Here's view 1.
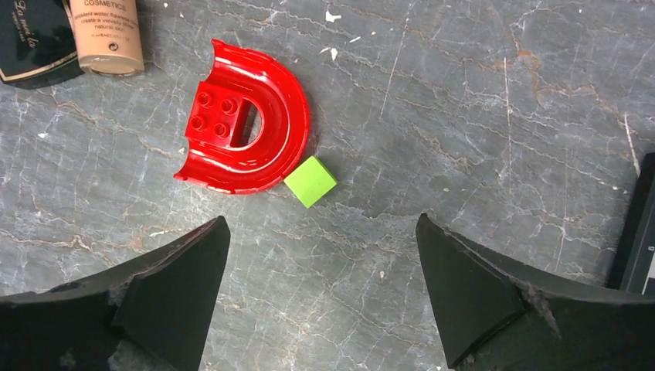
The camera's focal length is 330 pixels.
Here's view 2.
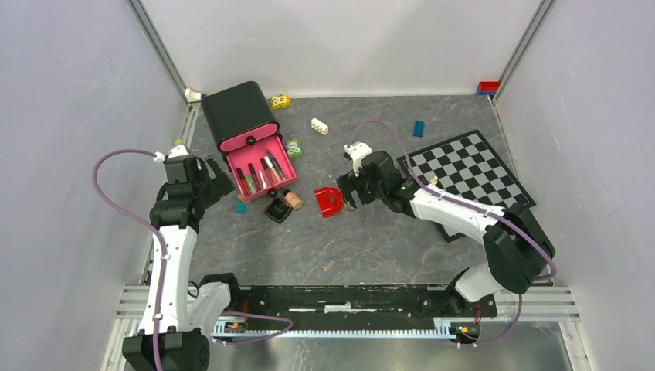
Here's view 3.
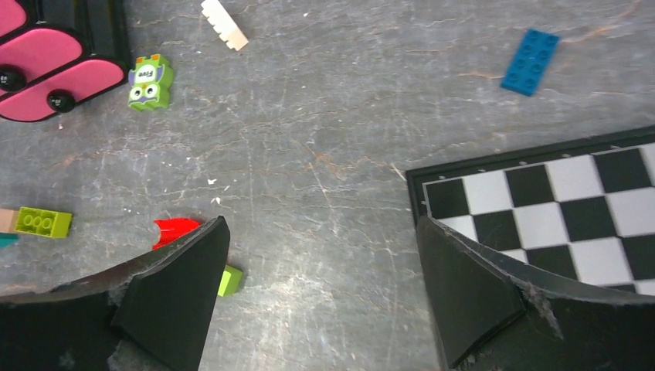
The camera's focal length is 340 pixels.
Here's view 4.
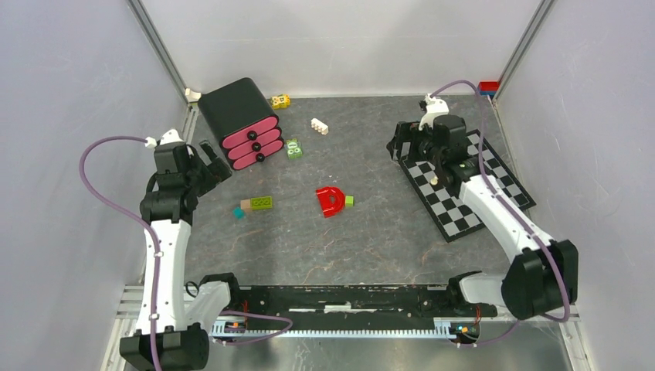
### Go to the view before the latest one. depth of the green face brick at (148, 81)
42.5 centimeters

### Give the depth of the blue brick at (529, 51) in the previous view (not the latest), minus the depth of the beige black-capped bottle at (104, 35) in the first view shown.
12.0 centimeters

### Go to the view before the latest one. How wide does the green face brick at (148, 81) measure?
4.7 centimeters

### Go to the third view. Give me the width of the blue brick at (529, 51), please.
3.2 centimeters

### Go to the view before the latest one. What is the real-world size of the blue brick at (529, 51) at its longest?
6.7 centimeters

